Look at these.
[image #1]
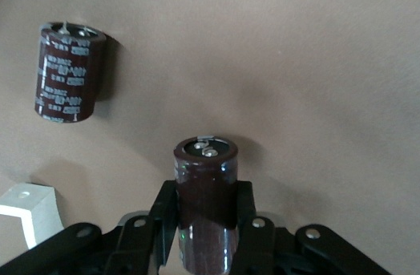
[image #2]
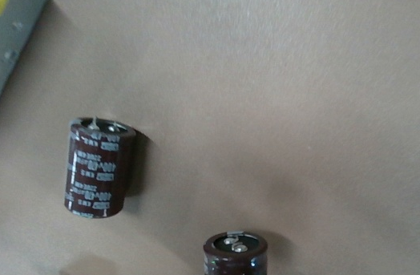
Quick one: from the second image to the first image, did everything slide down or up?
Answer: Up.
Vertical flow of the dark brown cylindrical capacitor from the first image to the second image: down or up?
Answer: Down.
